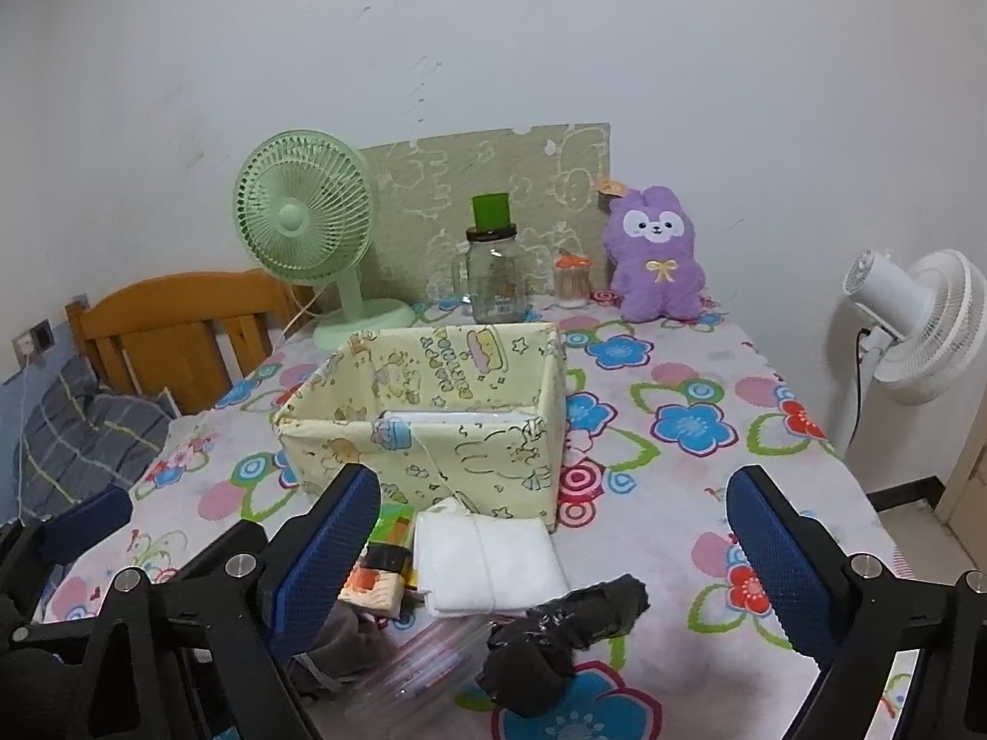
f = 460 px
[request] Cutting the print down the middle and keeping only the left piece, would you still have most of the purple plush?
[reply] no
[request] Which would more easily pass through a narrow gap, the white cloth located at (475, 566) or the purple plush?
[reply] the white cloth
